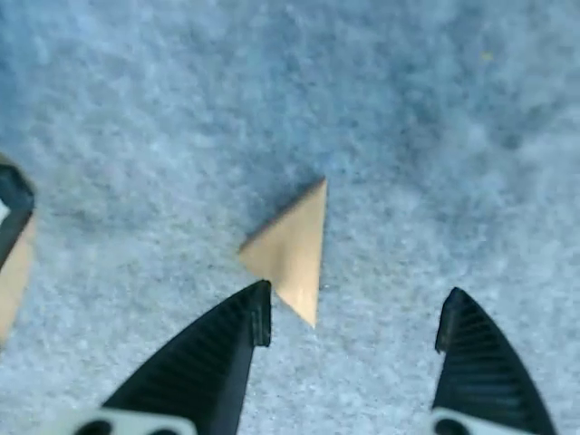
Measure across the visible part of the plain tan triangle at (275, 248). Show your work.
Actual span ≈ 2.3 cm
Endpoints: (242, 246), (321, 253)
Apparent span = √((321 − 242)² + (253 − 246)²) = 79 px
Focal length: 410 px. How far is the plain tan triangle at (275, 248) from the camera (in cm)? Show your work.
Depth = focal length × actual span ÷ apparent span = 410 × 2.3 ÷ 79 = 11.9 cm
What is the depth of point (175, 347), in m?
0.094
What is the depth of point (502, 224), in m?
0.118
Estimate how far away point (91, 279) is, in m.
0.131
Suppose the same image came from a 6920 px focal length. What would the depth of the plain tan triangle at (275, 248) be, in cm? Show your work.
Depth = focal length × actual span ÷ apparent span = 6920 × 2.3 ÷ 79 = 201.5 cm
